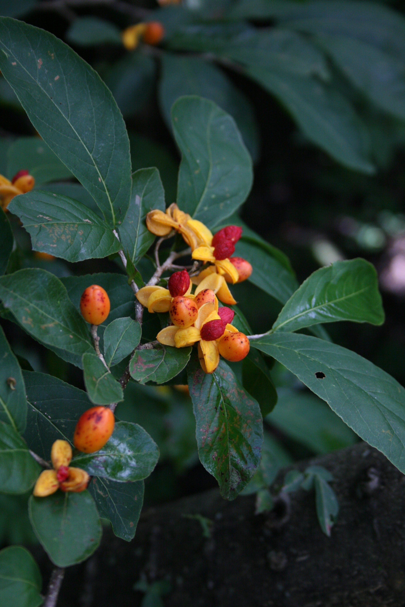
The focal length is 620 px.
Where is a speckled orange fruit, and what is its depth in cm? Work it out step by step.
Location: (93, 429)
Opposite edges: (79, 450), (107, 407)
Size in pixels = √((107 - 79)² + (450 - 407)²) = 51 px
Physical size ≈ 1.9 cm
Distance from the camera = focal length · physical size / size in pixels = 620 · 1.9 / 51 = 23.1 cm
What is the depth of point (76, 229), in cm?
26.0
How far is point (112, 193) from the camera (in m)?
0.289
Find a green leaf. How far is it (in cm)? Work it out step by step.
Location: (226, 427)
Opposite edges: (195, 356), (240, 491)
Size in pixels = √((240 - 195)² + (491 - 356)²) = 142 px
Physical size ≈ 6.1 cm
Distance from the camera = focal length · physical size / size in pixels = 620 · 6.1 / 142 = 26.6 cm
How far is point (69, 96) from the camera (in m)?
0.281
